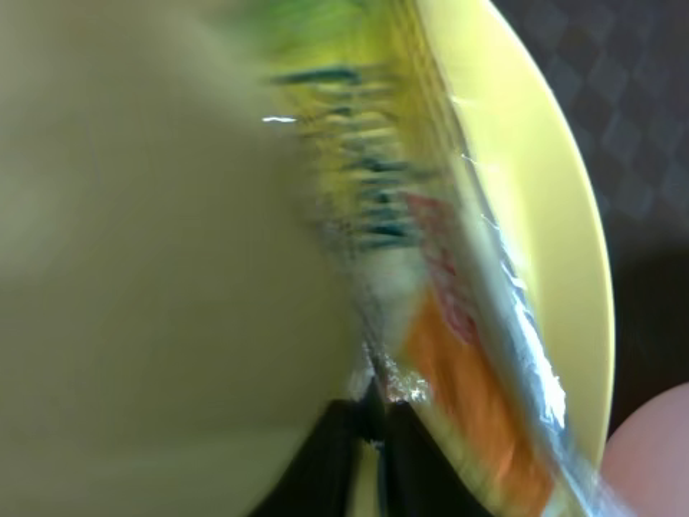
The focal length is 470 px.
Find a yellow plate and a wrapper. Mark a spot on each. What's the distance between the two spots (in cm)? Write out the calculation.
Yellow plate: pixel (520, 137), depth ≈ 10.2 cm
Wrapper: pixel (455, 361), depth ≈ 9.9 cm
Difference across the image ≈ 5.1 cm
Depth difference = 10.2 - 9.9 = 0.3 cm
Distance = sqrt(difference across the image^2 + depth difference^2) = sqrt(5.1^2 + 0.3^2) = 5.1 cm
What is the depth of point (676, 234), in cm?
14.1
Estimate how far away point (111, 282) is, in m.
0.09
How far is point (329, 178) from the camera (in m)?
0.10
